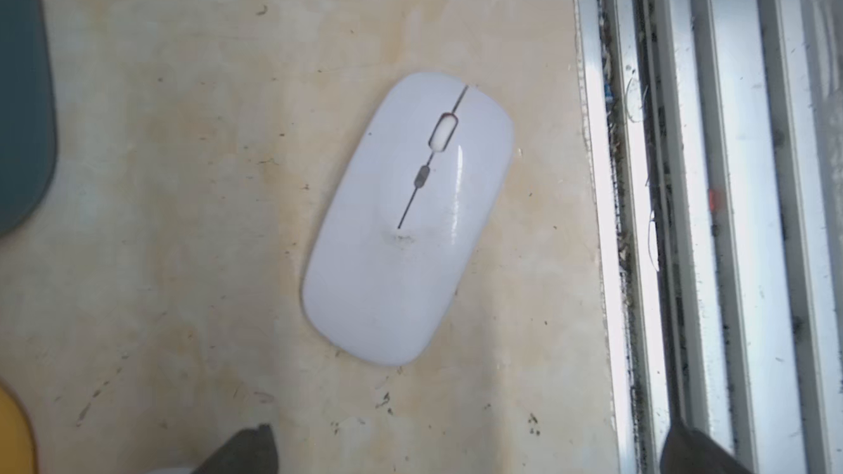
Looking at the image, is the glossy white mouse situated on the gripper's left or right? Answer: left
After a 21 cm push forward along its pointing axis, is the end effector still shy of the glossy white mouse? Reply YES or NO. Answer: NO
